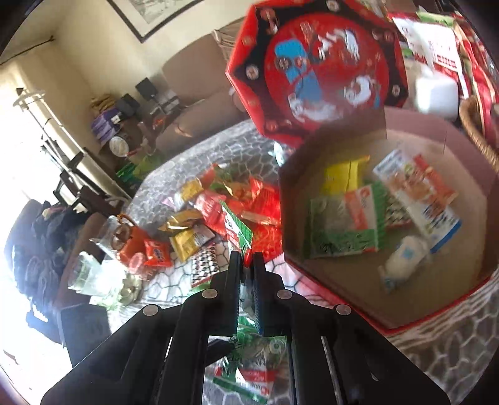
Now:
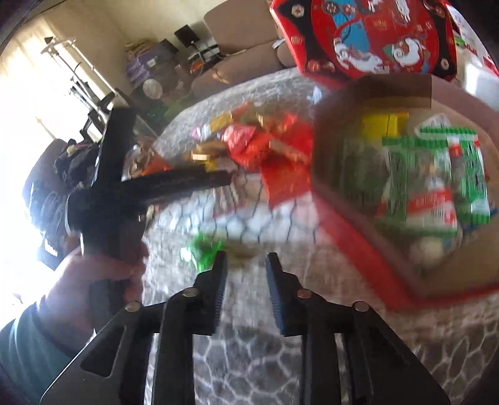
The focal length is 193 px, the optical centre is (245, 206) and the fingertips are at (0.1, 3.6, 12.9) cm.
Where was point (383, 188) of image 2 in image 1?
[348, 239]
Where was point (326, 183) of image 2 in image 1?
[297, 255]
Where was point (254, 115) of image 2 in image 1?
[221, 182]
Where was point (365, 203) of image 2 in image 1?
[335, 256]
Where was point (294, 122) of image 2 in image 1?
[261, 189]
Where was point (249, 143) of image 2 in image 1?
[221, 212]
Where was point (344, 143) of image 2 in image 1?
[310, 202]
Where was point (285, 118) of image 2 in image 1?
[251, 184]
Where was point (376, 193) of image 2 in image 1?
[343, 245]
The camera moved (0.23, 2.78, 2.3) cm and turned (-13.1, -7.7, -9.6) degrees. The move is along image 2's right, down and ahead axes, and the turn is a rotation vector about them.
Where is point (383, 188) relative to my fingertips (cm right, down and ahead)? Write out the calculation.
Match in image 1: (348, 239)
Lens distortion: too large to triangulate
Depth by eye ≈ 12.0 cm
Right of the camera ≈ 10.7 cm
Down from the camera ≈ -1.4 cm
From the fingertips = (right, down, depth) - fingertips = (10.7, -1.4, 12.0) - (0.1, 3.6, 12.9) = (10.6, -5.0, -0.9) cm
Between the fingers? no
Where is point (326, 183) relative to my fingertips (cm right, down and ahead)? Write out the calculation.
Match in image 1: (297, 255)
Lens distortion: too large to triangulate
Depth by eye ≈ 11.6 cm
Right of the camera ≈ 5.2 cm
Down from the camera ≈ -1.5 cm
From the fingertips = (right, down, depth) - fingertips = (5.2, -1.5, 11.6) - (0.1, 3.6, 12.9) = (5.1, -5.1, -1.3) cm
Between the fingers? no
